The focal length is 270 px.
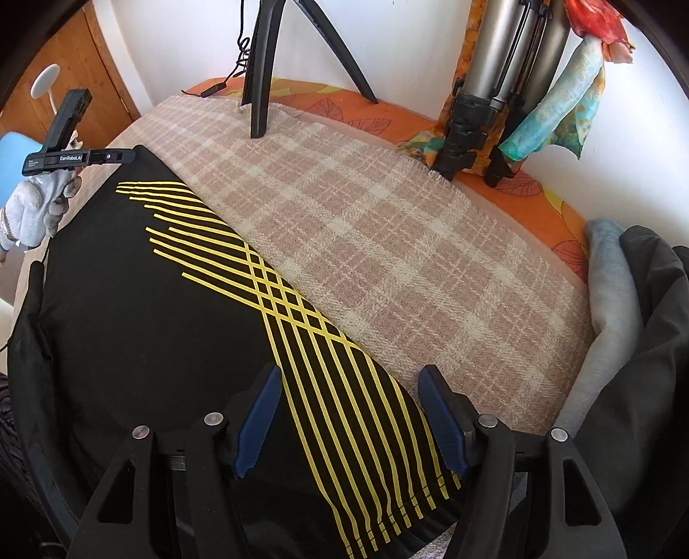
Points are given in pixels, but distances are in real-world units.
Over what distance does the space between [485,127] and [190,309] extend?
0.690 feet

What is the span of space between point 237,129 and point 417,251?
225mm

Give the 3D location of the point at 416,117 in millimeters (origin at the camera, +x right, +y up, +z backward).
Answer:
(68, 179, -213)

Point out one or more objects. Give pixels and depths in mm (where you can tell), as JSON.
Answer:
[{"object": "coloured cloth", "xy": [564, 102]}, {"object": "pants", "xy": [172, 322], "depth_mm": 139}]

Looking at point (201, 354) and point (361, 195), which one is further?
point (361, 195)

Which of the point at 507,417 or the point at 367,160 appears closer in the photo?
the point at 507,417

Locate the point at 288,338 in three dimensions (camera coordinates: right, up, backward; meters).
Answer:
(-0.031, -0.021, -0.134)

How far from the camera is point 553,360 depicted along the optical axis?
11.8 cm

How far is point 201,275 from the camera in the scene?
5.99 inches

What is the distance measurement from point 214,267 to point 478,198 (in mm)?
187

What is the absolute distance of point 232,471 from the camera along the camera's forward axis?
0.197 ft

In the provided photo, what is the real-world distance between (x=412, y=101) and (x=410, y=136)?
0.06 meters

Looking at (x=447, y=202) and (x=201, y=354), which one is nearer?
(x=201, y=354)

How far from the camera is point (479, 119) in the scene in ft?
0.38

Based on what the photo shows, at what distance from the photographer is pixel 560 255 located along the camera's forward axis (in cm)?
14.6

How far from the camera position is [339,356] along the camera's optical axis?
12.9 centimetres

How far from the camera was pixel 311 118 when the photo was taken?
8.33 inches

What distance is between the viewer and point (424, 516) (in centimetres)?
9.4
